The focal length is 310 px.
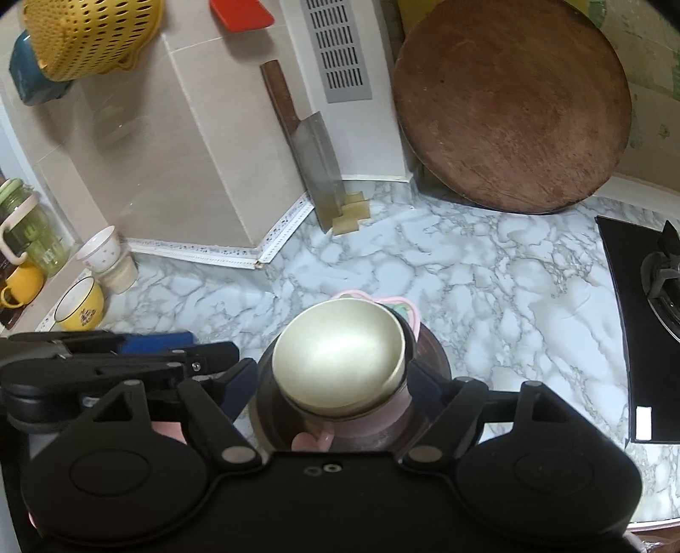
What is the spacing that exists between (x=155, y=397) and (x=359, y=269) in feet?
1.282

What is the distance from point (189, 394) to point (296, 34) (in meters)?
0.525

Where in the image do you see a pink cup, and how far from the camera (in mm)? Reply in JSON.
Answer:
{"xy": [375, 423], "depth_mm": 235}

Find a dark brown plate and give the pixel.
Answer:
(429, 357)

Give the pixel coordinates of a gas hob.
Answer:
(650, 297)

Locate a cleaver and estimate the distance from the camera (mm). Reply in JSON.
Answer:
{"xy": [314, 161], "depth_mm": 478}

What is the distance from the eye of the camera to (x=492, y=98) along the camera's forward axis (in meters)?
0.341

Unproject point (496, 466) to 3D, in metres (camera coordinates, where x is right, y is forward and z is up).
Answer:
(0.032, 0.049, -0.035)

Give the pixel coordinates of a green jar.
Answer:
(25, 225)

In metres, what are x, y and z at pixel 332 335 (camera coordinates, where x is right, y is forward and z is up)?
(-0.001, 0.295, -0.044)

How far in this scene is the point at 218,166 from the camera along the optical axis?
13.24 inches

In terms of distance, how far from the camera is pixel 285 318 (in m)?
0.420

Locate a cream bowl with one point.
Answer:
(337,363)

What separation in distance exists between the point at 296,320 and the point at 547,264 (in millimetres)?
354

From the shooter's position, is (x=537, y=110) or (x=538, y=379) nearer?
(x=538, y=379)

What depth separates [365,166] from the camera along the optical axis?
20.72 inches

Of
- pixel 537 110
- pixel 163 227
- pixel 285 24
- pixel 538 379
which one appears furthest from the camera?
pixel 163 227

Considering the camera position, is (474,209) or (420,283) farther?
(474,209)

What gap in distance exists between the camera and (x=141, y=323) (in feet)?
1.604

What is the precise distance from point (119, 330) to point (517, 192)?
0.742m

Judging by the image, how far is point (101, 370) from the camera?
3.89 inches

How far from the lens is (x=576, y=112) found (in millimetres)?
292

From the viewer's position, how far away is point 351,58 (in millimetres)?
385
